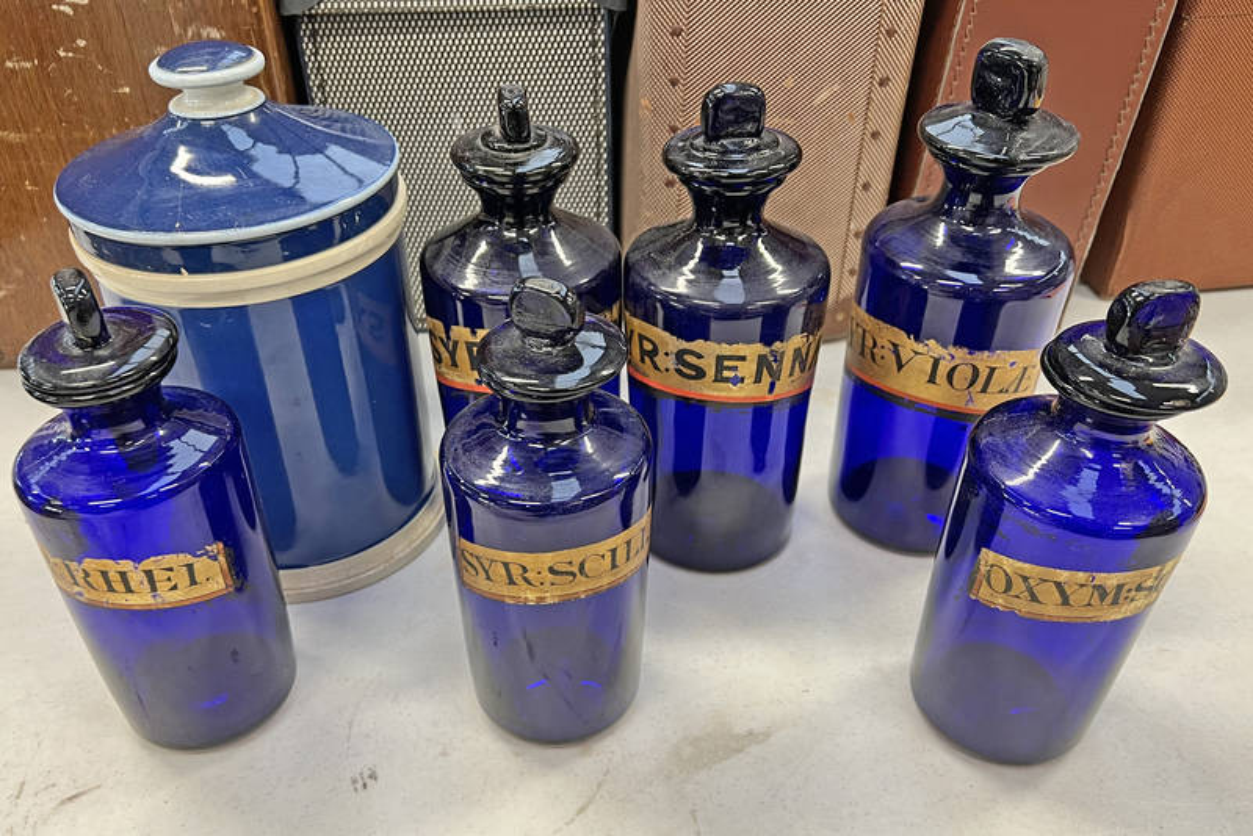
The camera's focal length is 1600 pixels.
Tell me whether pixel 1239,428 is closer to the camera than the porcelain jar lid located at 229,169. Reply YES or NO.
NO
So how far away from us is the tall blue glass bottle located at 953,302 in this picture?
~68.8 centimeters
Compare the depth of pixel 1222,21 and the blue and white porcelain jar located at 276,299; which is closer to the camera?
The blue and white porcelain jar located at 276,299
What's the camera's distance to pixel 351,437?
~72.3 centimeters
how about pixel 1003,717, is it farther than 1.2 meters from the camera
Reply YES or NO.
NO
